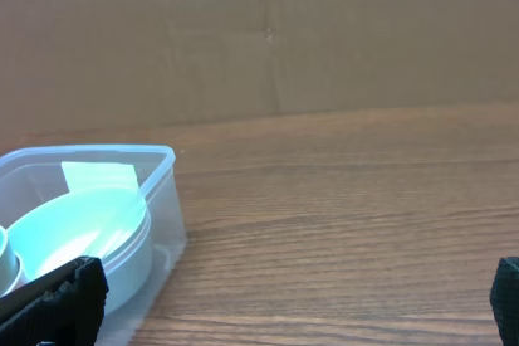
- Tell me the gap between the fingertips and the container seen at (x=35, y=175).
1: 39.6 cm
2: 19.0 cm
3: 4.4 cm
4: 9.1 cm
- 1
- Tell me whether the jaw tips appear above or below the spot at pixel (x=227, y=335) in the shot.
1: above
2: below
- 1
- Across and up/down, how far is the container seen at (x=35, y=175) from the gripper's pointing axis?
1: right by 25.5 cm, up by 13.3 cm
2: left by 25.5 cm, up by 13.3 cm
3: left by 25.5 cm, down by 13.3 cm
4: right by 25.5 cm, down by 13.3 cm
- 3
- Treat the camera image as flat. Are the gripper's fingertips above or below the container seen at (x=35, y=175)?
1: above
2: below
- 2
